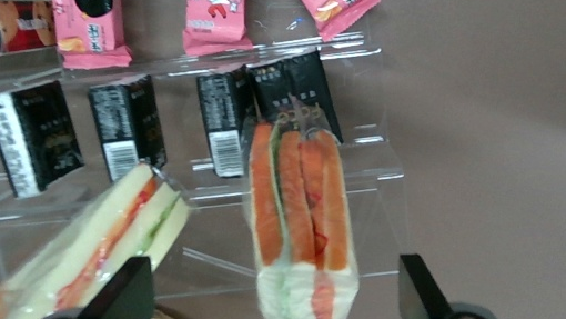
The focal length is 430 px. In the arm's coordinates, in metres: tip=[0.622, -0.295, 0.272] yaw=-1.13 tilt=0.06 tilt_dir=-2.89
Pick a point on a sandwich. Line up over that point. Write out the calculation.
Sandwich: pixel (301, 223)
Spot straight below the gripper: (289, 194)
Error right in the image ≈ 0.006 m
Error up in the image ≈ -0.008 m
Image right, in the arm's axes = (cos(yaw), sin(yaw)) = (cos(-1.13), sin(-1.13)) = (0.427, -0.904)
Image up, in the arm's axes = (-sin(yaw), cos(yaw)) = (0.904, 0.427)
Move = error right × image right + error up × image up = 0.006 × (0.427, -0.904) + (-0.008) × (0.904, 0.427) = (-0.005, -0.009) m
Goal = tip + move = (0.622, -0.295) + (-0.005, -0.009) = (0.617, -0.304) m
Distance to move = √((-0.005)² + (-0.009)²) = 0.010 m
Already lined up (within 0.02 m)? 0.010 < 0.02, so yes
